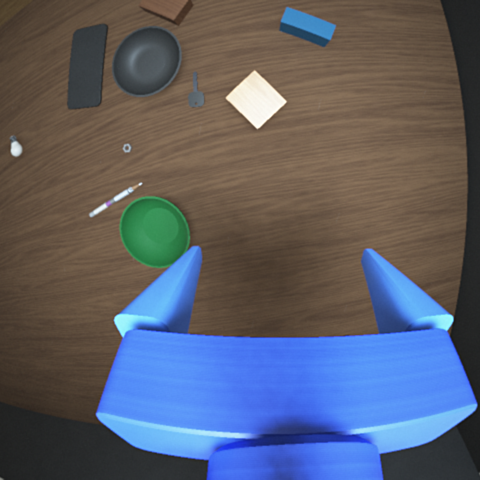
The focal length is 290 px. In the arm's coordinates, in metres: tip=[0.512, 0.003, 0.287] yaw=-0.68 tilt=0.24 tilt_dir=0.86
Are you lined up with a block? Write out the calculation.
Block: at (256, 99)
Spot straight below the gripper: (270, 169)
Offset right in the picture: about -0.020 m
Offset up in the picture: about 0.103 m
Picture right, in the arm's axes = (cos(yaw), sin(yaw)) = (cos(-0.68), sin(-0.68)) = (0.778, -0.629)
Picture up, in the arm's axes = (-sin(yaw), cos(yaw)) = (0.629, 0.778)
Move = offset right * picture right + offset up * picture up = -0.020 * (0.778, -0.629) + 0.103 * (0.629, 0.778) = (0.049, 0.093) m
New position = tip + move = (0.512, 0.003) + (0.049, 0.093) = (0.561, 0.096) m
Length of the move = sqrt(0.049^2 + 0.093^2) = 0.105 m
Lined up (within 0.02 m)? 0.105 >= 0.02, so no
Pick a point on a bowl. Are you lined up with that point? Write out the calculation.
Bowl: at (154, 231)
Spot straight below the gripper: (270, 169)
Offset right in the picture: about -0.193 m
Offset up in the picture: about -0.102 m
Picture right, in the arm's axes = (cos(yaw), sin(yaw)) = (cos(-0.68), sin(-0.68)) = (0.778, -0.629)
Picture up, in the arm's axes = (-sin(yaw), cos(yaw)) = (0.629, 0.778)
Move = offset right * picture right + offset up * picture up = -0.193 * (0.778, -0.629) + (-0.102) * (0.629, 0.778) = (-0.214, 0.042) m
New position = tip + move = (0.512, 0.003) + (-0.214, 0.042) = (0.298, 0.045) m
Length of the move = sqrt((-0.214)^2 + 0.042^2) = 0.218 m
Lined up (within 0.02 m)? 0.218 >= 0.02, so no
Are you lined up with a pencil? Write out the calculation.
Pencil: at (114, 200)
Spot straight below the gripper: (270, 169)
Offset right in the picture: about -0.261 m
Offset up in the picture: about -0.045 m
Picture right, in the arm's axes = (cos(yaw), sin(yaw)) = (cos(-0.68), sin(-0.68)) = (0.778, -0.629)
Picture up, in the arm's axes = (-sin(yaw), cos(yaw)) = (0.629, 0.778)
Move = offset right * picture right + offset up * picture up = -0.261 * (0.778, -0.629) + (-0.045) * (0.629, 0.778) = (-0.231, 0.129) m
New position = tip + move = (0.512, 0.003) + (-0.231, 0.129) = (0.281, 0.132) m
Length of the move = sqrt((-0.231)^2 + 0.129^2) = 0.265 m
Lined up (within 0.02 m)? 0.265 >= 0.02, so no
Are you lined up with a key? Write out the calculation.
Key: at (195, 94)
Spot straight below the gripper: (270, 169)
Offset right in the picture: about -0.113 m
Offset up in the picture: about 0.118 m
Picture right, in the arm's axes = (cos(yaw), sin(yaw)) = (cos(-0.68), sin(-0.68)) = (0.778, -0.629)
Picture up, in the arm's axes = (-sin(yaw), cos(yaw)) = (0.629, 0.778)
Move = offset right * picture right + offset up * picture up = -0.113 * (0.778, -0.629) + 0.118 * (0.629, 0.778) = (-0.014, 0.163) m
New position = tip + move = (0.512, 0.003) + (-0.014, 0.163) = (0.498, 0.166) m
Length of the move = sqrt((-0.014)^2 + 0.163^2) = 0.164 m
Lined up (within 0.02 m)? 0.164 >= 0.02, so no
